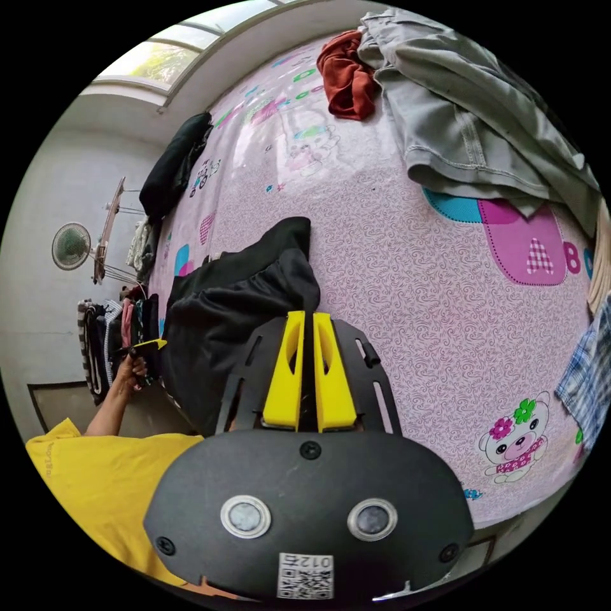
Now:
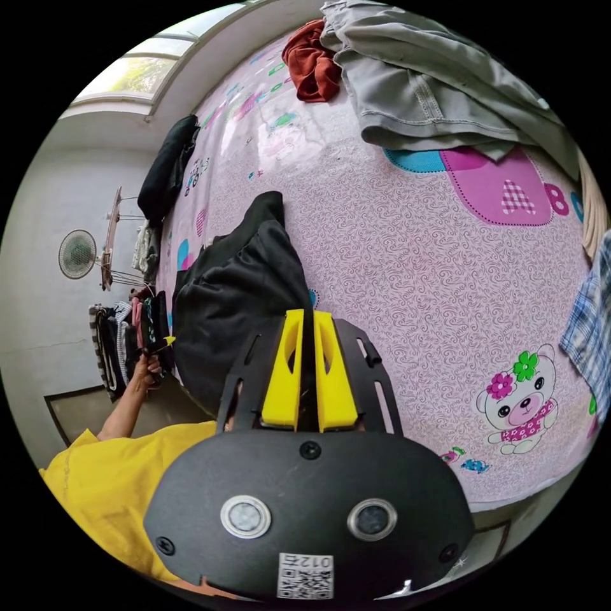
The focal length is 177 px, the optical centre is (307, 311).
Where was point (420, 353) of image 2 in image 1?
[436, 401]
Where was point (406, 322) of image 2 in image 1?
[427, 372]
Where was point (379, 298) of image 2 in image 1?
[404, 347]
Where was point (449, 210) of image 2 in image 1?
[481, 266]
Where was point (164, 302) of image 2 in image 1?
[156, 306]
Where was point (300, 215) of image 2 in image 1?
[325, 245]
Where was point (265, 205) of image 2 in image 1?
[290, 231]
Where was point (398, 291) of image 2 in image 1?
[424, 342]
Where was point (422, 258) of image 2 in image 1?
[451, 312]
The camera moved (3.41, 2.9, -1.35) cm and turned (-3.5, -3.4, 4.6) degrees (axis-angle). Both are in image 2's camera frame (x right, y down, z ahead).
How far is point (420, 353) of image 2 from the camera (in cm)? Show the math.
Same point in image 1: (436, 401)
Lens distortion: too large to triangulate
Depth ≈ 13.9 cm
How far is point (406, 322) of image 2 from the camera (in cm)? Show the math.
Same point in image 1: (427, 372)
Lens distortion: too large to triangulate
Depth ≈ 14.6 cm
